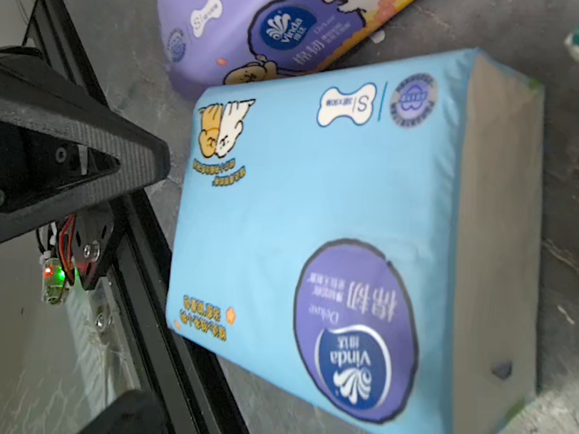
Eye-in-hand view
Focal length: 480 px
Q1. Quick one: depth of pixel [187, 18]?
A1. 216 millimetres.

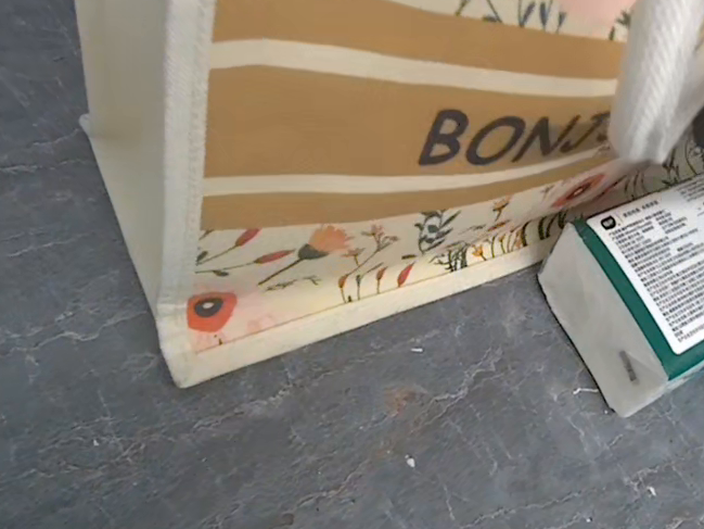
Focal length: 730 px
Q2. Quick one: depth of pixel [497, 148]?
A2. 276 millimetres.

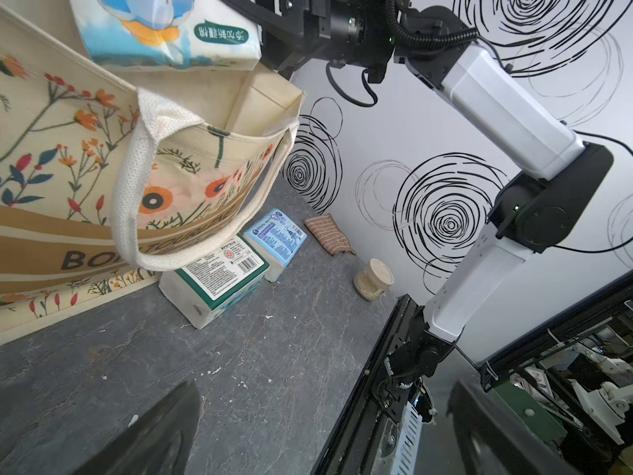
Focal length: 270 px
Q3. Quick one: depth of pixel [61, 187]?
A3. 193 millimetres.

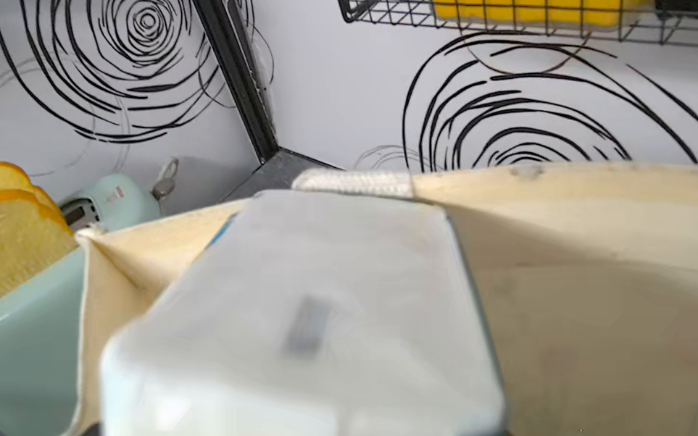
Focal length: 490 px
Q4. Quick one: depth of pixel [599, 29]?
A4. 189 millimetres.

